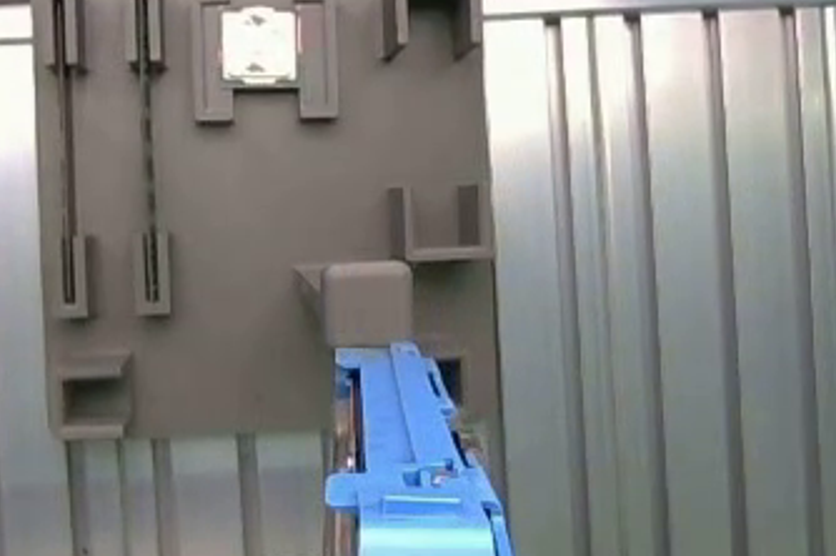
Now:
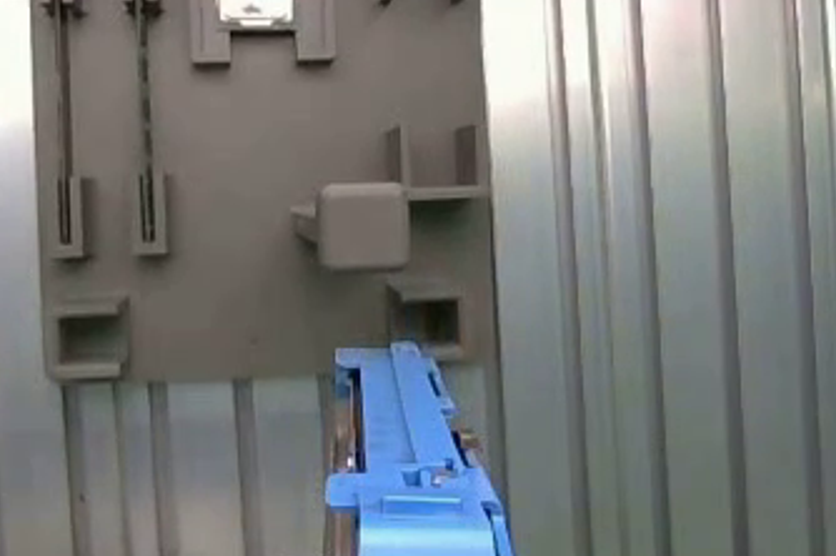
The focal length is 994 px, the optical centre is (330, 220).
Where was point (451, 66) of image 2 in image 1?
[454, 122]
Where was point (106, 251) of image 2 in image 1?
[110, 310]
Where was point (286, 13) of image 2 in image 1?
[289, 72]
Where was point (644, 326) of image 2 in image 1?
[646, 380]
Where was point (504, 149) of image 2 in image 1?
[506, 203]
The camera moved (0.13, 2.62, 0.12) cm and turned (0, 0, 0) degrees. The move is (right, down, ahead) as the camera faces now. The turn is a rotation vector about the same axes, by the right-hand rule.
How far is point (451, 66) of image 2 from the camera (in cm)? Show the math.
In image 1: (454, 122)
Lens distortion: small
Without the rotation = (454, 122) rotated by (0, 0, 0) degrees = (454, 122)
Parallax in y = 122 − 66 = 56 px
Pixels from centre = 122 − 220 = -98 px
Depth = (focal length × move down − pixels from centre × move ahead) ÷ parallax = (994 × 2.62 − (-98) × 0.12) ÷ 56 = (2604.28 − (-11.76)) ÷ 56 = 2616.04 ÷ 56 = 46.7 cm
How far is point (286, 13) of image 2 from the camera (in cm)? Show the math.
In image 1: (289, 72)
Lens distortion: small
Without the rotation = (289, 72) rotated by (0, 0, 0) degrees = (289, 72)
Parallax in y = 72 − 13 = 59 px
Pixels from centre = 72 − 220 = -148 px
Depth = (focal length × move down − pixels from centre × move ahead) ÷ parallax = (994 × 2.62 − (-148) × 0.12) ÷ 59 = (2604.28 − (-17.76)) ÷ 59 = 2622.04 ÷ 59 = 44.4 cm
